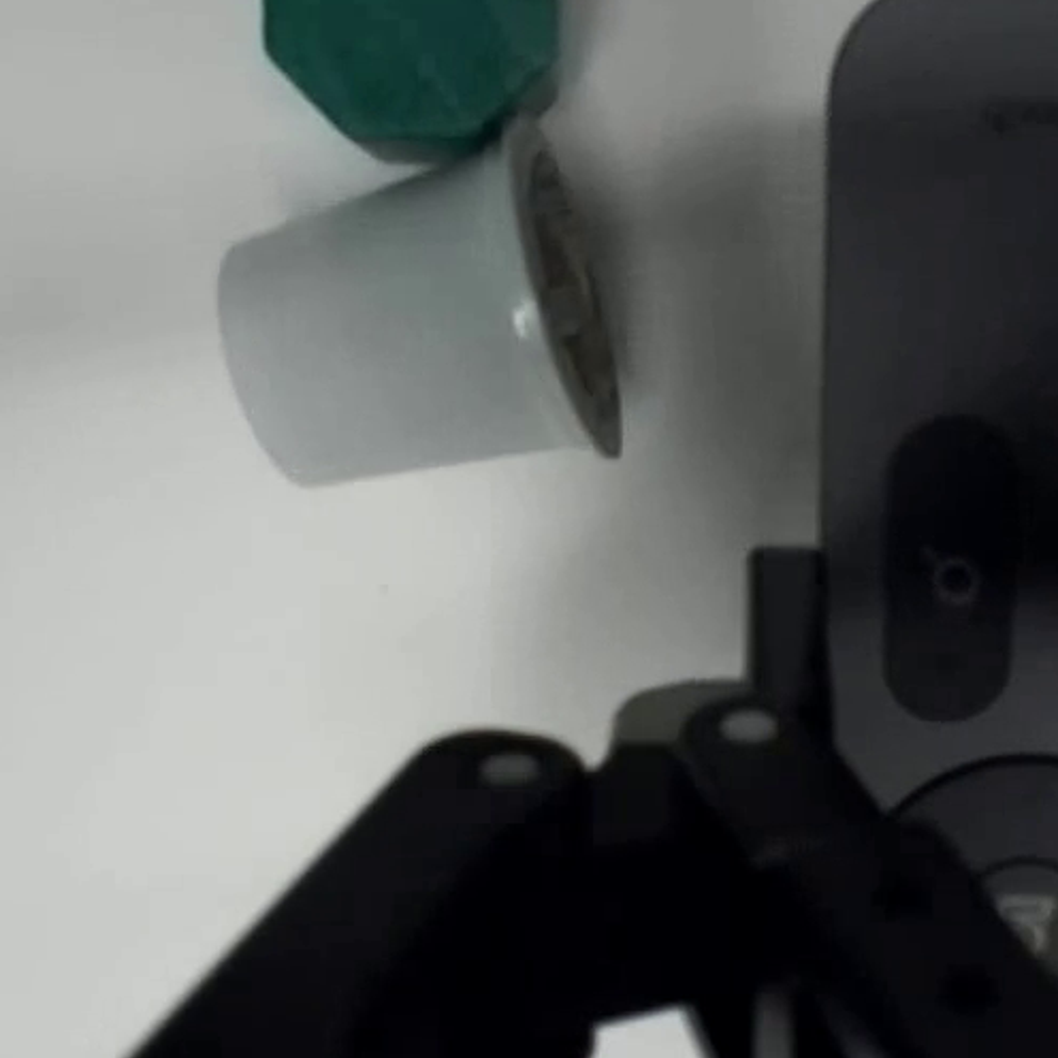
Depth reading at the white cylinder, in inches?
=> 8.6 inches
What's the minimum gripper opening that fits around the white cylinder, in inches?
=> 2.2 inches
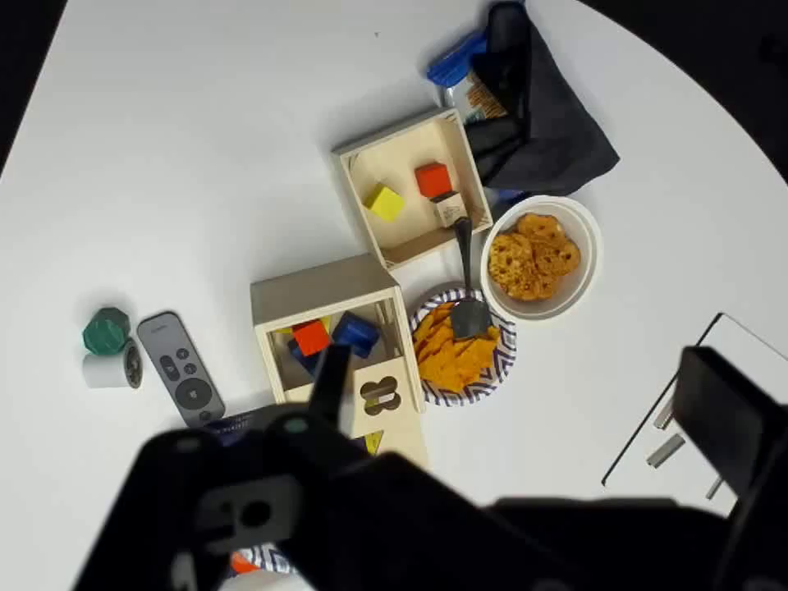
Depth reading at the dark grey remote control, in inches?
=> 25.9 inches
What's the minimum gripper opening that fits around the dark grey remote control, in inches?
=> 1.9 inches
